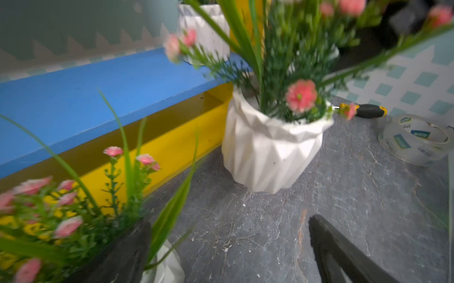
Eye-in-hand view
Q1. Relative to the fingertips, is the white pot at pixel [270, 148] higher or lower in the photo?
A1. The white pot at pixel [270, 148] is higher in the photo.

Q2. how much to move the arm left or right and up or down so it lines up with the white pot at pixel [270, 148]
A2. Move 30 mm right and 28 mm up to align with the white pot at pixel [270, 148].

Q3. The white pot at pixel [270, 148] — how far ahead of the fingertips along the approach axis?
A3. Around 38 mm to go.

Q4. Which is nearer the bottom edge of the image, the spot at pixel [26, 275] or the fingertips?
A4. The spot at pixel [26, 275] is closer to the bottom edge than the fingertips.

